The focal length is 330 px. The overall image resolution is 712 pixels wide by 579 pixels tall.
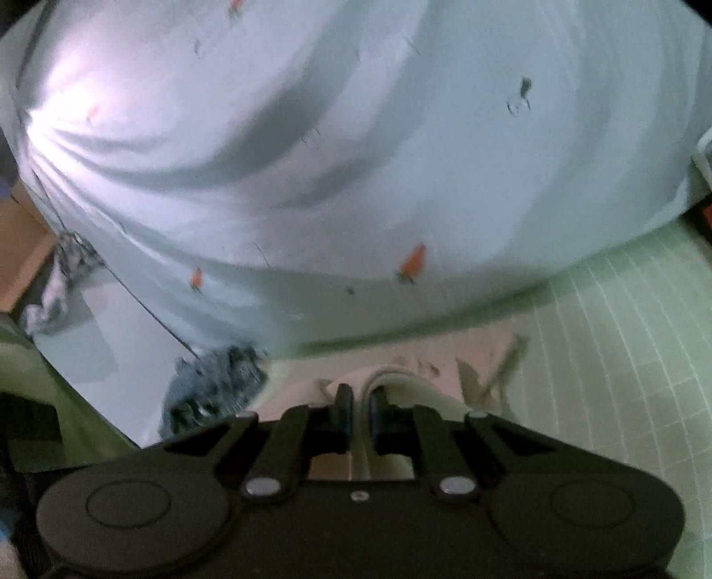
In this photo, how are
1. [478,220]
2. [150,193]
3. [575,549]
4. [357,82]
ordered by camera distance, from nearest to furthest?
1. [575,549]
2. [357,82]
3. [478,220]
4. [150,193]

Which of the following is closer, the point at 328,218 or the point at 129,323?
the point at 328,218

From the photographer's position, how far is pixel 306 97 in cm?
39.0

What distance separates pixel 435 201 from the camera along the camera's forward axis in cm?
42.9

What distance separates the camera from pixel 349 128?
40.4 centimetres

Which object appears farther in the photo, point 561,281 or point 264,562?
point 561,281

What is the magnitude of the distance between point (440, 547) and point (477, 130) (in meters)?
0.435

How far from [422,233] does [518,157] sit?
0.176 m

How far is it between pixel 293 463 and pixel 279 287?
569 mm

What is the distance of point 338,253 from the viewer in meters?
0.518

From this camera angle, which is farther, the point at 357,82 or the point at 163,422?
the point at 163,422

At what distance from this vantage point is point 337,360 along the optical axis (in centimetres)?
70.6

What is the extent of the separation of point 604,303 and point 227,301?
2.359ft

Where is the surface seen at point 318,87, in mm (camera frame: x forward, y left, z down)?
(379, 64, -309)

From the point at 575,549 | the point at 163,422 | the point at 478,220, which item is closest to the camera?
the point at 575,549

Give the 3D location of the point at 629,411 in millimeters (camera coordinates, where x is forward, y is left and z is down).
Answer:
(268, -294, 110)

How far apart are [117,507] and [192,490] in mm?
16

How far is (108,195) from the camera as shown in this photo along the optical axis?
1.864ft

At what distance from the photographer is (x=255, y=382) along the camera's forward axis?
0.790m

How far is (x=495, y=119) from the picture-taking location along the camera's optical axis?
1.125 feet

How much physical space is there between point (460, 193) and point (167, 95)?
52.8 cm

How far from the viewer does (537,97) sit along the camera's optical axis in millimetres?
309

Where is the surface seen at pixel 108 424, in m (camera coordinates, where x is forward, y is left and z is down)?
(0.777, 0.819, 0.360)
